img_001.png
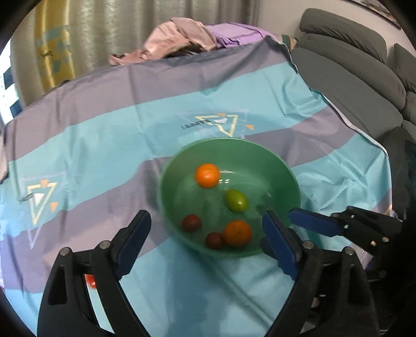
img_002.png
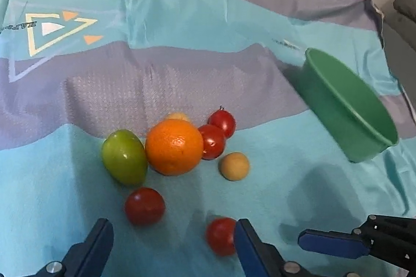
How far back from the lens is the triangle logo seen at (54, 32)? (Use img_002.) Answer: Approx. 271 mm.
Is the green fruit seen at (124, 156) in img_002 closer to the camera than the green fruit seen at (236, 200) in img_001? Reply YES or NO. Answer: YES.
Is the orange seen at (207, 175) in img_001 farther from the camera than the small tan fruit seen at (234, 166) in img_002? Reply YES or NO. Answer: YES.
